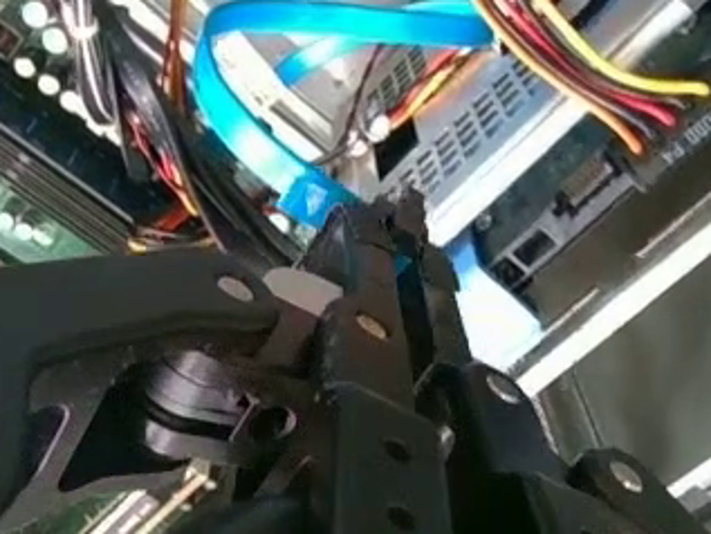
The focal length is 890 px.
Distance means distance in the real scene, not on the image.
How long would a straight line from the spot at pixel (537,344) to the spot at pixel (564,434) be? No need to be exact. 9 cm or so.
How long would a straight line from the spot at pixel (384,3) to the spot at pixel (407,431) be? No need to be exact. 24 cm or so.
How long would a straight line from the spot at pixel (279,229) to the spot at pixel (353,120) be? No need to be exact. 4 cm or so.
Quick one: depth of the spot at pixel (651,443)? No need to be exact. Depth: 25 cm.
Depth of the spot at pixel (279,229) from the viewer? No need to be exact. The camera is 27 cm from the spot at pixel (279,229).
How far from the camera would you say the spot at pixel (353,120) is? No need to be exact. 27 cm or so.
